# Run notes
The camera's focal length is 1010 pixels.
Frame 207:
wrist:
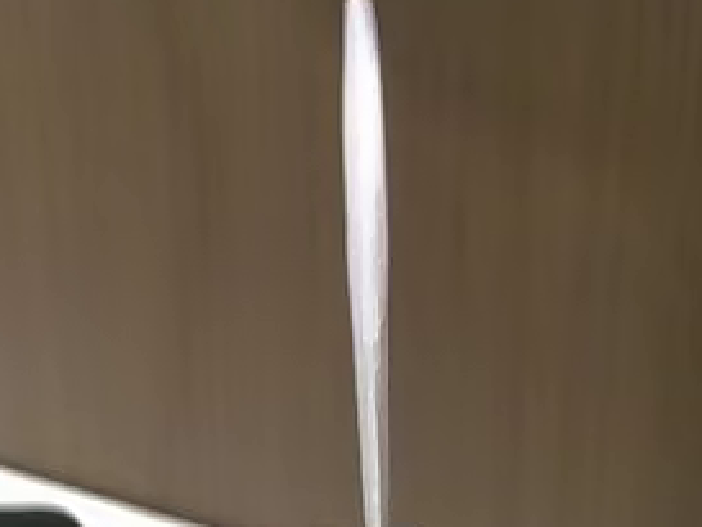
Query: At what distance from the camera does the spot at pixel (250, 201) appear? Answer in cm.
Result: 42.8 cm.
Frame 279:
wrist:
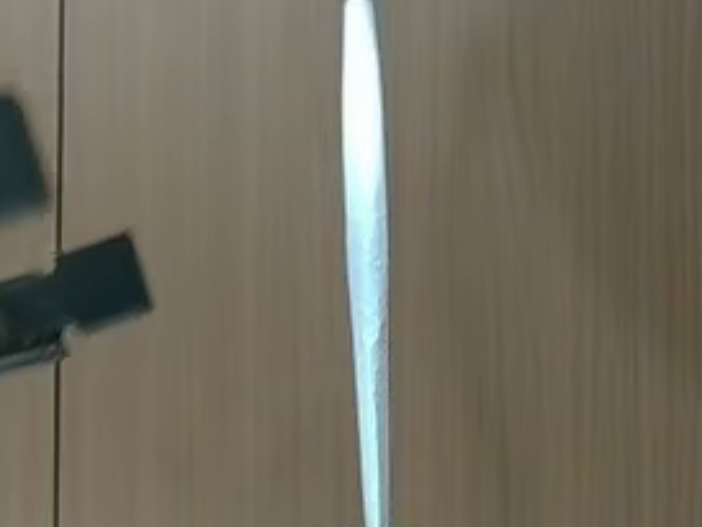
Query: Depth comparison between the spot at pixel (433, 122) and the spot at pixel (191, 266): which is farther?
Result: The spot at pixel (191, 266).
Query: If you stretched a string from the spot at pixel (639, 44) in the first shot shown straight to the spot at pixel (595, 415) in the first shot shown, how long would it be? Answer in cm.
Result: 14.3 cm.
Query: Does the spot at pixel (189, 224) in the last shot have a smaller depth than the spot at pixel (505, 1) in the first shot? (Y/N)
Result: N.
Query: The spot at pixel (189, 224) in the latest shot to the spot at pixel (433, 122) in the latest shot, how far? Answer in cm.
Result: 16.1 cm.
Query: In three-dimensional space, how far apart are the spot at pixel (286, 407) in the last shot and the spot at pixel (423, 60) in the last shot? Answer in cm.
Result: 17.0 cm.
